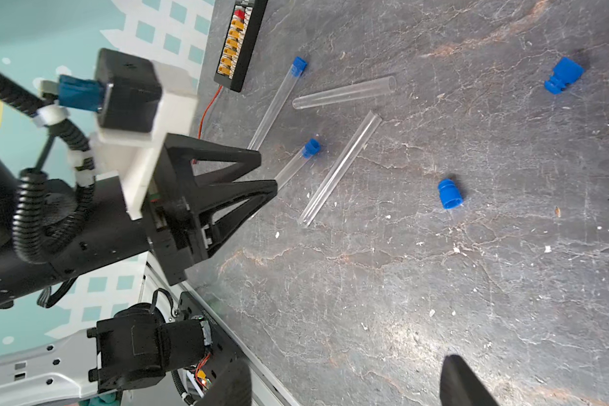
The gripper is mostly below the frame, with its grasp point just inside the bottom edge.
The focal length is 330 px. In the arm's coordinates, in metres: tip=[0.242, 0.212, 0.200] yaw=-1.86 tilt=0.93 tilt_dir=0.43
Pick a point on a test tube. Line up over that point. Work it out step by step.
Test tube: pixel (379, 87)
Going straight down, the gripper lands at: (519, 317)
Error right in the picture ~ -0.107 m
Error up in the picture ~ 0.197 m
Picture right, in the arm's axes = (cos(yaw), sin(yaw)) = (cos(-1.86), sin(-1.86)) = (-0.285, -0.958)
Picture up, in the arm's axes = (-sin(yaw), cos(yaw)) = (0.958, -0.285)
Move = error right * picture right + error up * picture up = -0.107 * (-0.285, -0.958) + 0.197 * (0.958, -0.285) = (0.219, 0.046) m
New position = tip + move = (0.242, 0.212) + (0.219, 0.046) = (0.461, 0.258) m
Length of the move = sqrt(0.219**2 + 0.046**2) = 0.224 m
Lined up to begin with (within 0.02 m)? 0.224 >= 0.02, so no
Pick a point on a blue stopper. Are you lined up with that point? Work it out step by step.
Blue stopper: pixel (568, 70)
Going straight down, the gripper lands at: (519, 317)
Error right in the picture ~ 0.047 m
Error up in the picture ~ 0.155 m
Picture right, in the arm's axes = (cos(yaw), sin(yaw)) = (cos(-1.86), sin(-1.86)) = (-0.285, -0.958)
Picture up, in the arm's axes = (-sin(yaw), cos(yaw)) = (0.958, -0.285)
Move = error right * picture right + error up * picture up = 0.047 * (-0.285, -0.958) + 0.155 * (0.958, -0.285) = (0.135, -0.089) m
New position = tip + move = (0.242, 0.212) + (0.135, -0.089) = (0.377, 0.123) m
Length of the move = sqrt(0.135**2 + (-0.089)**2) = 0.162 m
Lined up (within 0.02 m)? 0.162 >= 0.02, so no
